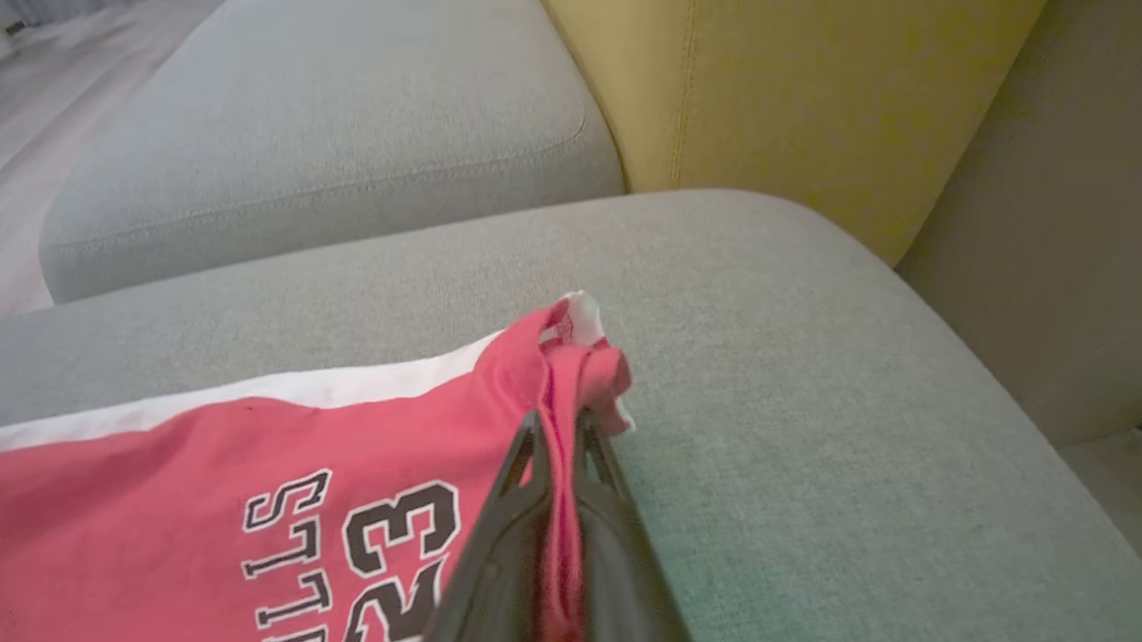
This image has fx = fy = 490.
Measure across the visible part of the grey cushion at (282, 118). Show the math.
True size ≈ 49.9 cm
Endpoints: (81, 158), (573, 62)
Apparent size = √((573 − 81)² + (158 − 62)²) = 501 px
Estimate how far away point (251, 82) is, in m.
0.485
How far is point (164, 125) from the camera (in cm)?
45.7
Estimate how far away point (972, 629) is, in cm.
14.4
